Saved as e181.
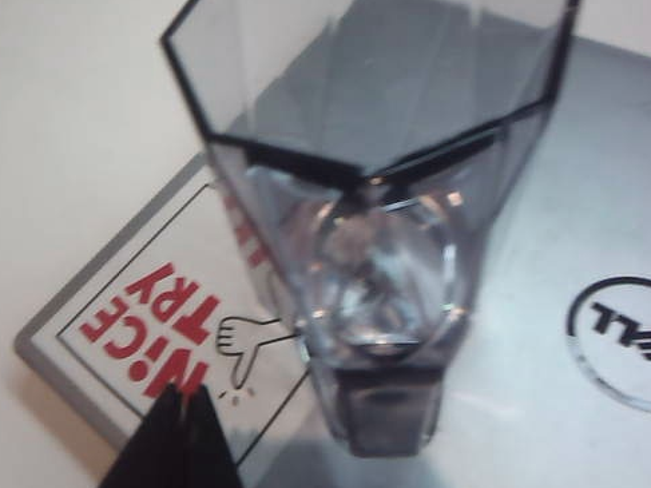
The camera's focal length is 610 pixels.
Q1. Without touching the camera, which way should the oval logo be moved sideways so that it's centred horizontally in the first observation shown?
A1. left

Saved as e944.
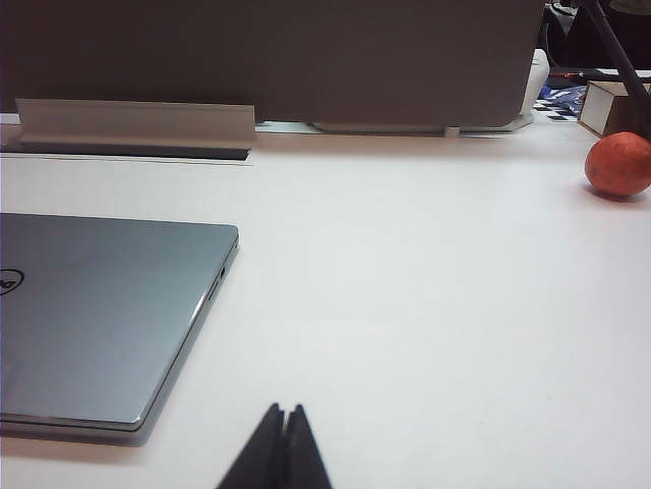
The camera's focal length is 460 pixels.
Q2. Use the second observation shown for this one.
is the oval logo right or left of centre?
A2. left

